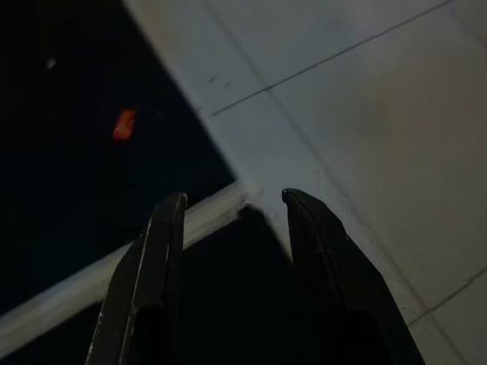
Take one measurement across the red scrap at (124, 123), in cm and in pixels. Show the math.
True size ≈ 8.2 cm
Endpoints: (120, 141), (128, 109)
Size in the image = √((128 − 120)² + (141 − 109)²) = 33 px
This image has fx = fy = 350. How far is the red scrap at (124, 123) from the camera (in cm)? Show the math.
Distance = focal length × true size ÷ size in the image = 350 × 8.2 ÷ 33 = 87.0 cm
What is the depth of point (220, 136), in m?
0.862
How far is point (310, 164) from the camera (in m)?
0.844
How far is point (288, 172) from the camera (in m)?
0.844
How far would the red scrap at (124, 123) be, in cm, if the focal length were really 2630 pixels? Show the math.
Distance = focal length × true size ÷ size in the image = 2630 × 8.2 ÷ 33 = 653.5 cm
